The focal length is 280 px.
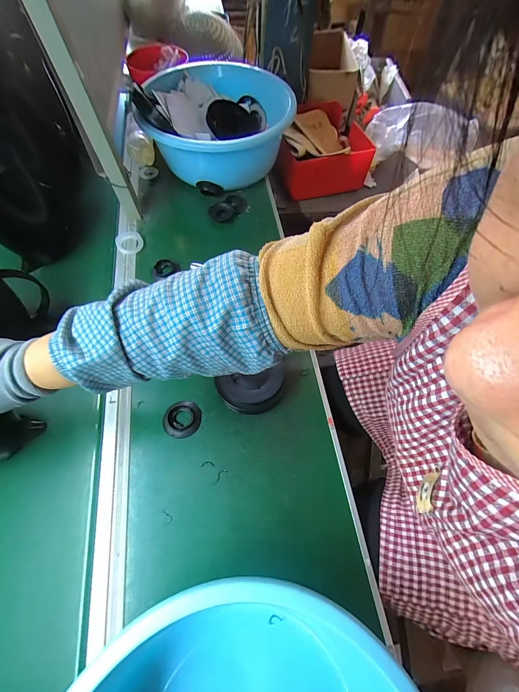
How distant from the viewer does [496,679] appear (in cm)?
33.0

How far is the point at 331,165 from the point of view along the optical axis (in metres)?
0.81

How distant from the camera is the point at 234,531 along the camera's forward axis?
15.48 inches

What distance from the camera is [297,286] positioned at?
0.22 m

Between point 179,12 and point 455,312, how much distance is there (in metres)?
1.31

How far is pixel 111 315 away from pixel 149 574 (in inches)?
13.73

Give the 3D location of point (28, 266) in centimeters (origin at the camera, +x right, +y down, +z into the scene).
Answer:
(-50.3, -17.1, 63.2)

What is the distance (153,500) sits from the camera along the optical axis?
0.41m

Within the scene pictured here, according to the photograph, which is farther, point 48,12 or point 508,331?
point 48,12

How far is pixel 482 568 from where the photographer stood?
21.0 centimetres

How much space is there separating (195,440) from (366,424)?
0.979ft

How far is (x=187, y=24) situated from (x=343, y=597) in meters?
1.51

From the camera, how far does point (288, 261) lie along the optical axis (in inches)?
9.13

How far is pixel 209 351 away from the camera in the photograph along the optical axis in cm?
27.0

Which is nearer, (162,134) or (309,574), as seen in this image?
(309,574)

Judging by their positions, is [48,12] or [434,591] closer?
[434,591]

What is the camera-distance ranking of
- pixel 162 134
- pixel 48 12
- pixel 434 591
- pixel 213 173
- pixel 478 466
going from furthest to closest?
pixel 213 173, pixel 162 134, pixel 48 12, pixel 434 591, pixel 478 466

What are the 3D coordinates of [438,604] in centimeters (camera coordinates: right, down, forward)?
(23.4, 33.9, 34.1)

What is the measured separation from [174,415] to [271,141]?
62.0 cm

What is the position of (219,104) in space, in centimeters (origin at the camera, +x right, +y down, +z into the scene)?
(-10.1, -61.6, 74.1)

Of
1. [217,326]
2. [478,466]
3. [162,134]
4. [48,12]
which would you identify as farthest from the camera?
[162,134]

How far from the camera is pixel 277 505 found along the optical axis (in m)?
0.41

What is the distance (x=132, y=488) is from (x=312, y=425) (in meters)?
0.29
